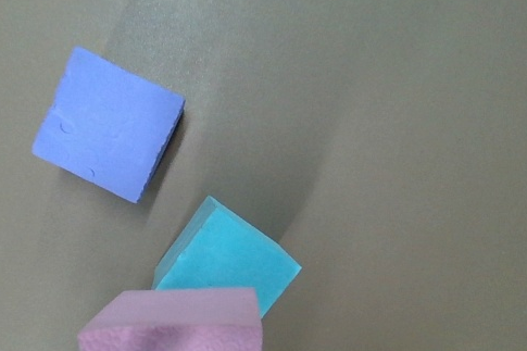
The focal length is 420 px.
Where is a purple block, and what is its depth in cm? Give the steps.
Position in the image: (108, 127)
Edge pixels: (54, 100), (163, 152)
Apparent span = √((163 − 54)² + (152 − 100)²) = 121 px
True span ≈ 5.9 cm
Distance = focal length × true span / apparent span = 420 × 5.9 / 121 = 20.5 cm
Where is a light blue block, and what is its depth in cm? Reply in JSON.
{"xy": [218, 252], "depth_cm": 22.6}
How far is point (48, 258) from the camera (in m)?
0.279
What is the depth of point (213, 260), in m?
0.227
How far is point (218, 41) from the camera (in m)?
0.260
